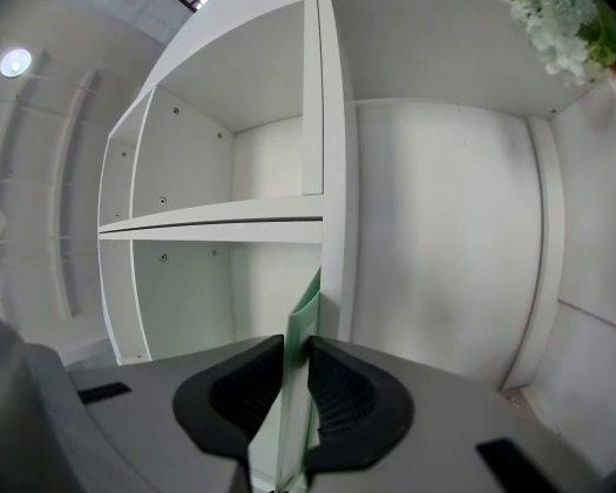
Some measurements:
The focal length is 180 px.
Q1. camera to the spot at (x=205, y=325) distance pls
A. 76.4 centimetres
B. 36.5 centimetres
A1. B

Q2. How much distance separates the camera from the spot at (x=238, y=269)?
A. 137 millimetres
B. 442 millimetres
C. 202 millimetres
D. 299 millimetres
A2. B

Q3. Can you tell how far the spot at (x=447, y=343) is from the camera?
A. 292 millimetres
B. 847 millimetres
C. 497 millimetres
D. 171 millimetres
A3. A

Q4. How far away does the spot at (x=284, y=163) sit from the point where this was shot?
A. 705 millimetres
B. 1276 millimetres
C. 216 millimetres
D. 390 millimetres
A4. D

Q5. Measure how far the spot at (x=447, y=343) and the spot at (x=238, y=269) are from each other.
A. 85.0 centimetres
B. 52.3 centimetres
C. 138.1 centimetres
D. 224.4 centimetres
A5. B

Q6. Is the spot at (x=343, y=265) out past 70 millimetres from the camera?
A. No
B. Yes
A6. B

